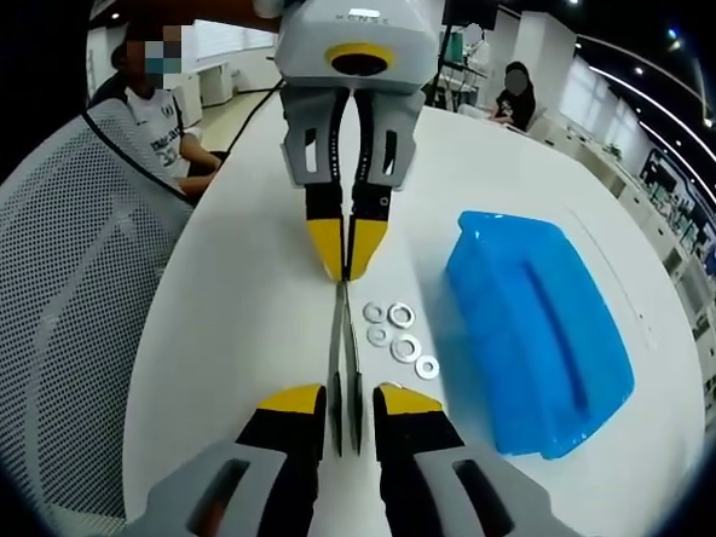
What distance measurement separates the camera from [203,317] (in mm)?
149

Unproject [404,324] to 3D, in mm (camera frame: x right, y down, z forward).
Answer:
(31, 37, 164)

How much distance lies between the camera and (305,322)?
0.519 feet

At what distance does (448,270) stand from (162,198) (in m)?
0.266

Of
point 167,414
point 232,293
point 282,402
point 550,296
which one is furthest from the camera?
point 550,296

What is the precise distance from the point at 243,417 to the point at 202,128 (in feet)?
10.840

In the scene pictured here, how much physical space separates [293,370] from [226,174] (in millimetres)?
245

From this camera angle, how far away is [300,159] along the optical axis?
0.134 meters

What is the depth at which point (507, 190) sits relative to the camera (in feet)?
1.058

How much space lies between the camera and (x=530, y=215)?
28.8 cm

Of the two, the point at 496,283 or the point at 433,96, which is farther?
the point at 433,96

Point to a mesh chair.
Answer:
(74, 279)

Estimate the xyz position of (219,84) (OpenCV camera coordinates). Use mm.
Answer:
(-2081, -2817, 2709)

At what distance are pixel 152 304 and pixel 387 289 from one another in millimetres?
179

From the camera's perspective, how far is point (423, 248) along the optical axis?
0.216 meters

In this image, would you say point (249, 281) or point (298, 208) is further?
point (298, 208)

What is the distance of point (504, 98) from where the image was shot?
5.168 feet

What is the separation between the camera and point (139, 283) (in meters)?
0.166
